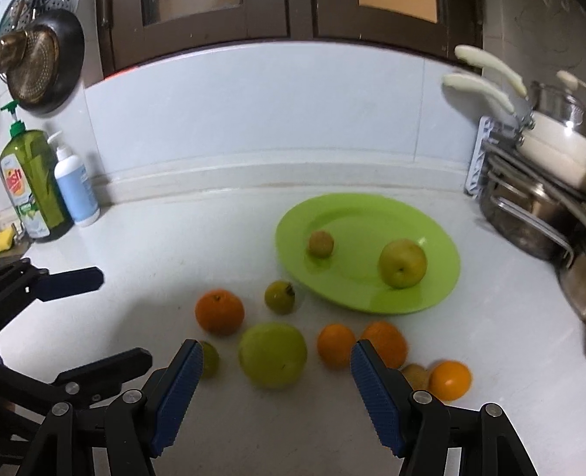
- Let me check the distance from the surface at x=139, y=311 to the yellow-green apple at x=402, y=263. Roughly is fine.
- About 0.26 meters
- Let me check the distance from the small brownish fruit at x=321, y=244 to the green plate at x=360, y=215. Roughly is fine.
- About 0.11 meters
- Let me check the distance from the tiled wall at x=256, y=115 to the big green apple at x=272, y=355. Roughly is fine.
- About 0.36 meters
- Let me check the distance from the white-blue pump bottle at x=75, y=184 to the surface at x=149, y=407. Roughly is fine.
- About 0.45 meters
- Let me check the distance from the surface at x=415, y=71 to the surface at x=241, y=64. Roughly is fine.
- About 0.28 meters
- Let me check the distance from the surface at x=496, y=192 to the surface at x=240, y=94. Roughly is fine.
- About 0.43 meters
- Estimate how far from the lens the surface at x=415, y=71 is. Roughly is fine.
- About 0.35 meters
